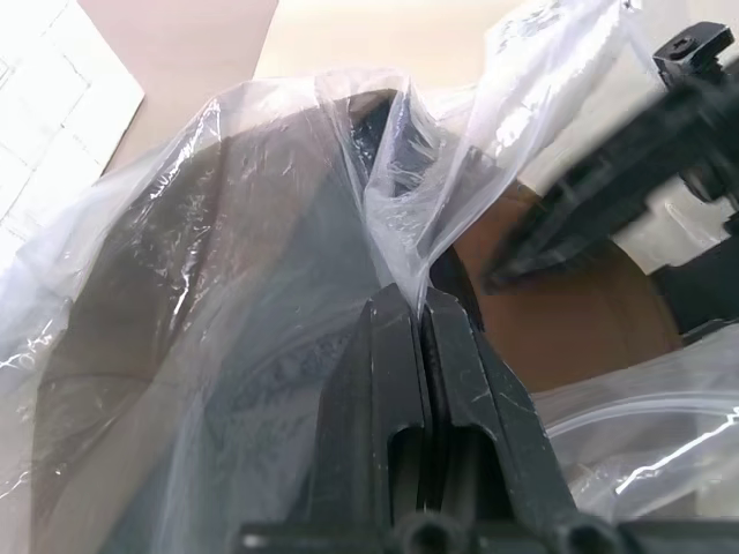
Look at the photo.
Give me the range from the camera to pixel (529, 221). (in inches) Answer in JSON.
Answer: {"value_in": 5.3}
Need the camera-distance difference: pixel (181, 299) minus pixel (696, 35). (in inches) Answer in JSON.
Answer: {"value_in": 2.5}
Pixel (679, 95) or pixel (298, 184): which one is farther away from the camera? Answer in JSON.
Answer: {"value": "pixel (298, 184)"}
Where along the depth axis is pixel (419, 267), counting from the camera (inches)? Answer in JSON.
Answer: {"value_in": 3.8}
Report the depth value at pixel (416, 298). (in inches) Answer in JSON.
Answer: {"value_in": 3.4}
